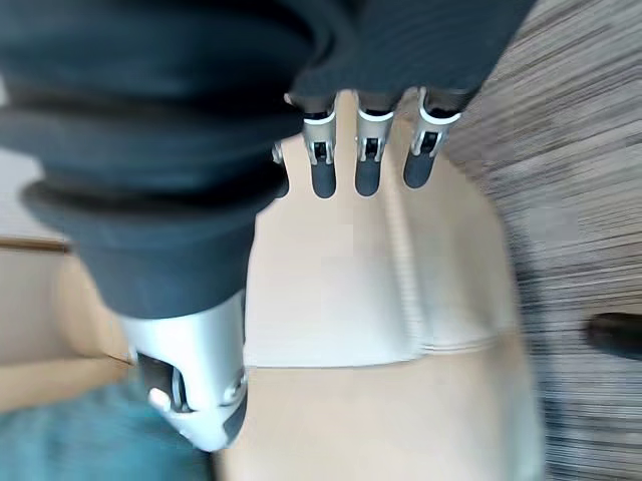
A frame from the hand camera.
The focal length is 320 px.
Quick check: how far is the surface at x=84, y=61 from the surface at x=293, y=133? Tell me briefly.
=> Estimated: 3.6 cm.
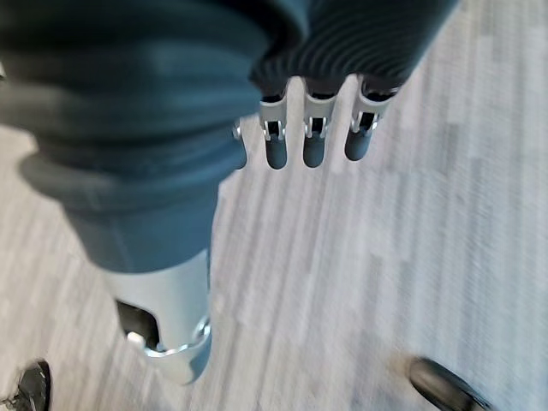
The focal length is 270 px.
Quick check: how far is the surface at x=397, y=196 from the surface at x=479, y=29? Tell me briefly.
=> Estimated: 45.6 cm.
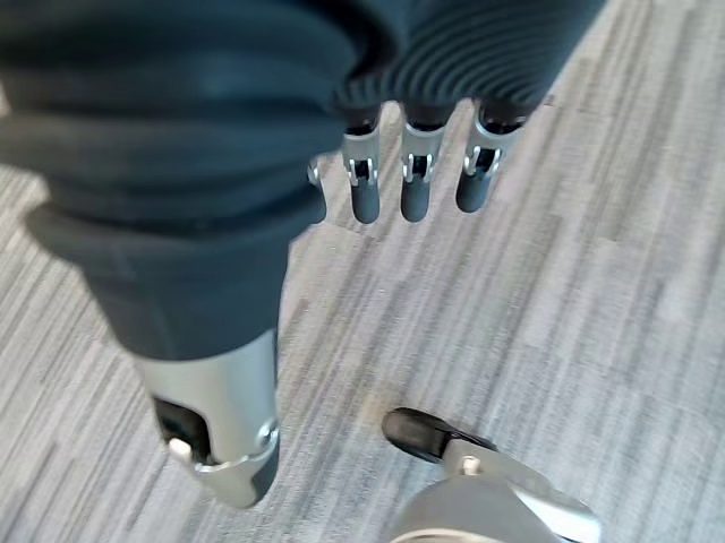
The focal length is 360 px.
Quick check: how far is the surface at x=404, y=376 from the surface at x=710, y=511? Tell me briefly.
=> Estimated: 46.6 cm.
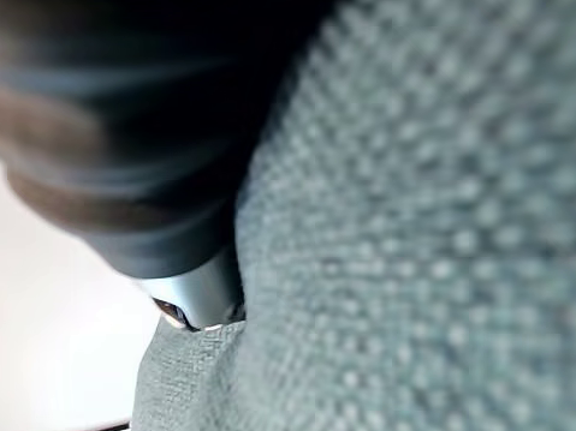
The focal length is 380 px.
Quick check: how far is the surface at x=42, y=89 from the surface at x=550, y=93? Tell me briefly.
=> Estimated: 6.3 cm.
